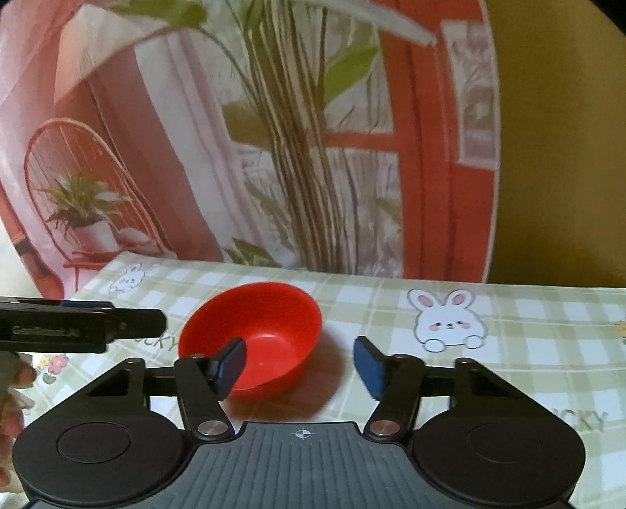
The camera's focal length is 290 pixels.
Check which of pixel (82, 148) and the cloth at (528, 333) is farther from the camera. Tell me briefly.
Looks like pixel (82, 148).
Is it pixel (255, 97) or pixel (462, 394) that's closer to the camera? Tell me briefly.
It's pixel (462, 394).
Distance of the cloth at (528, 333) relative to pixel (431, 219)? Tell me briefly.
Around 163mm, point to point.
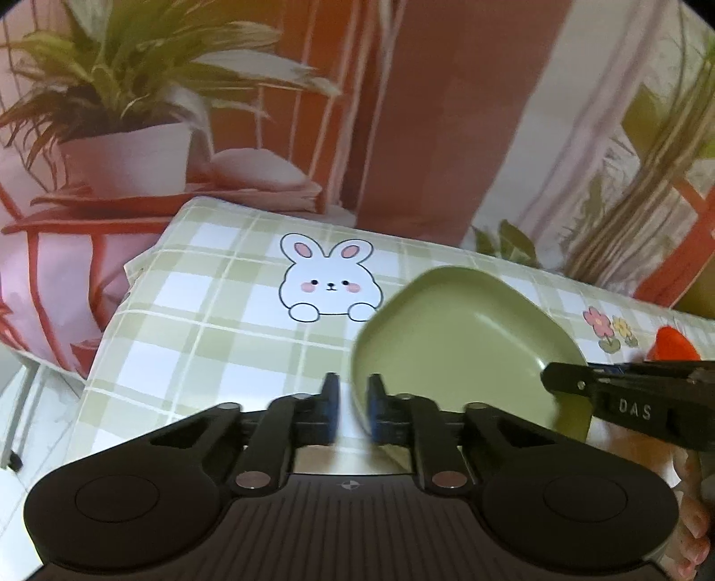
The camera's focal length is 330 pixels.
Is it the plate at (464, 330) or pixel (557, 163) that's closer to the camera? Tell me briefly.
It's the plate at (464, 330).
Distance of the plate at (464, 330) relative to the rabbit at (329, 279)? Tell me briefly.
Around 96mm, point to point.
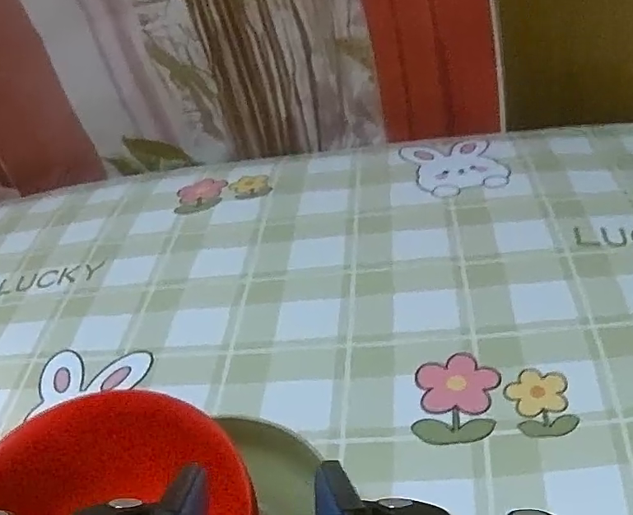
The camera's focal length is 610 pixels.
Is it the bowls at (92, 481) or pixel (210, 17) that's closer to the camera? Tell me briefly.
It's the bowls at (92, 481).
Distance of pixel (509, 237) relative to pixel (318, 412)? Tell me briefly.
Around 175mm, point to point.
